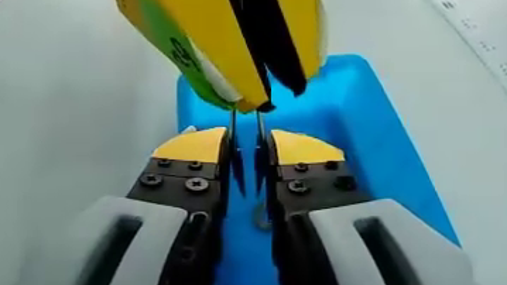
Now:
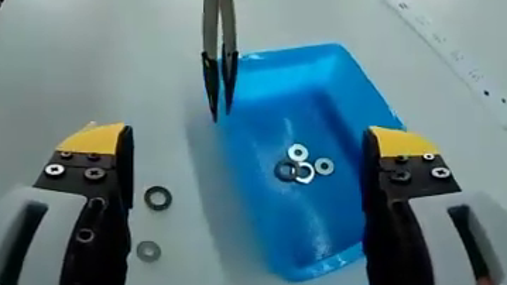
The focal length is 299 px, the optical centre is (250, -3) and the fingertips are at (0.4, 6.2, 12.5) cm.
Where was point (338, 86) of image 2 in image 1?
[353, 105]
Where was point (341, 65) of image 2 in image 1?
[359, 81]
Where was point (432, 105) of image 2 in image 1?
[474, 133]
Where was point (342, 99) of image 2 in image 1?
[358, 124]
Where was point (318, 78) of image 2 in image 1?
[333, 95]
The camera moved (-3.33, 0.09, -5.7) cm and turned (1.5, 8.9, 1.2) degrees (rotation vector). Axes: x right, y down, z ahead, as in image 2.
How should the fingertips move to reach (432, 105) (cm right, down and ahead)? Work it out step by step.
Same point in image 1: (474, 133)
Lens distortion: too large to triangulate
Estimated depth ≈ 26.5 cm
Right of the camera ≈ 19.8 cm
Down from the camera ≈ 11.7 cm
From the fingertips = (right, down, depth) − fingertips = (19.8, 11.7, 26.5) − (0.4, 6.2, 12.5) = (19.4, 5.5, 14.0) cm
Between the fingers? no
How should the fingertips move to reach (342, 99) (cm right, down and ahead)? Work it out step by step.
Same point in image 1: (358, 124)
Lens distortion: too large to triangulate
Estimated depth ≈ 24.5 cm
Right of the camera ≈ 8.2 cm
Down from the camera ≈ 9.1 cm
From the fingertips = (right, down, depth) − fingertips = (8.2, 9.1, 24.5) − (0.4, 6.2, 12.5) = (7.8, 2.9, 12.0) cm
Between the fingers? no
